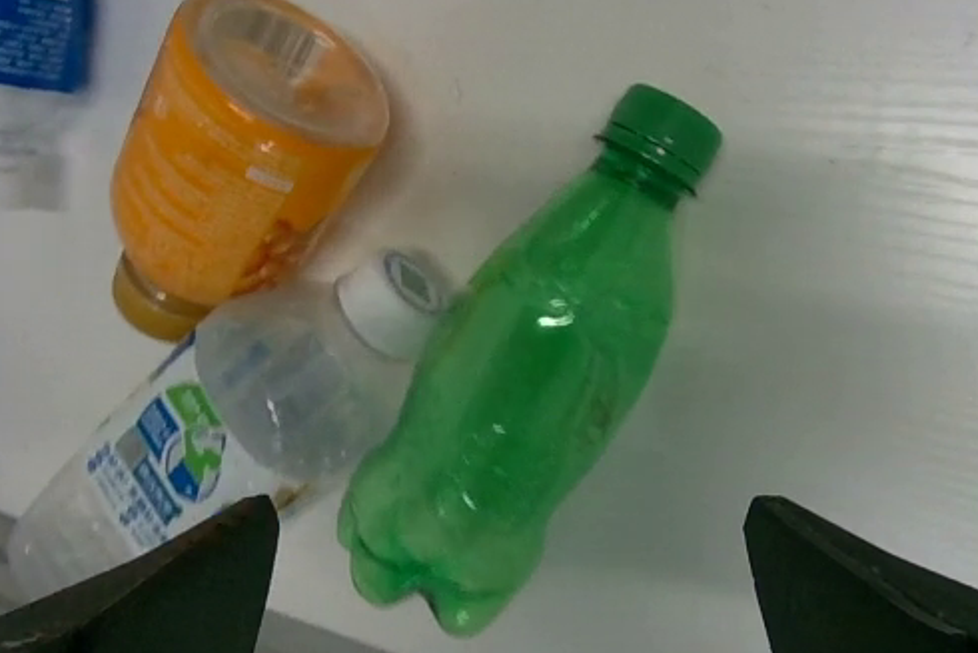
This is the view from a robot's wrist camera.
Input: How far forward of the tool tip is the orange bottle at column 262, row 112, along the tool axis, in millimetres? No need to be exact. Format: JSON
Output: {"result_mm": 105}
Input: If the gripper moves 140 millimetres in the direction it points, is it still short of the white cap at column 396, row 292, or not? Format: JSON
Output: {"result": false}
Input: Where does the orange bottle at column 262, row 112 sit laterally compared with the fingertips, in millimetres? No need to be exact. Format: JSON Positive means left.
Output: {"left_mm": 62}
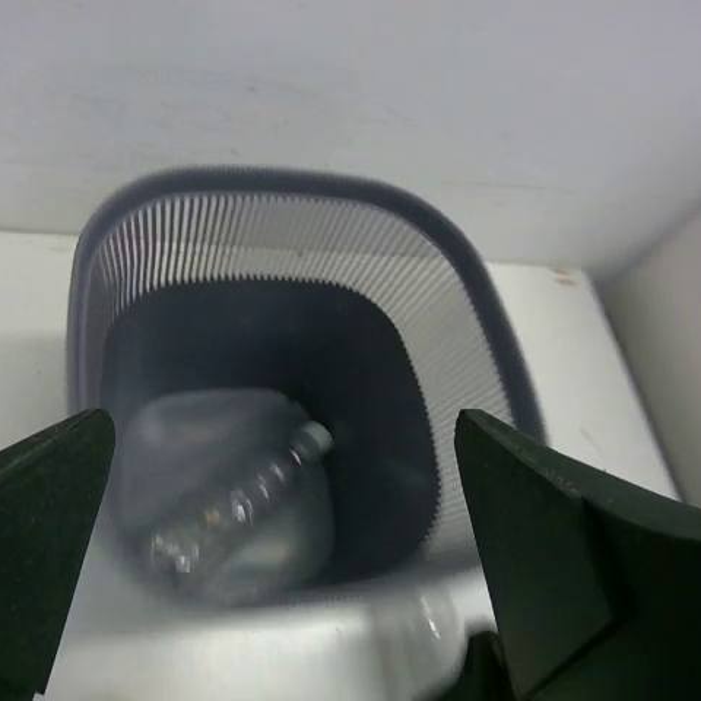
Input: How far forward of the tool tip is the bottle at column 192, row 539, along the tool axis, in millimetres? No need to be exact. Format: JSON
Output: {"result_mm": 121}
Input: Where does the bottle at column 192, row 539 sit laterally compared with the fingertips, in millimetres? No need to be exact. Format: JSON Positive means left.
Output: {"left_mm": 98}
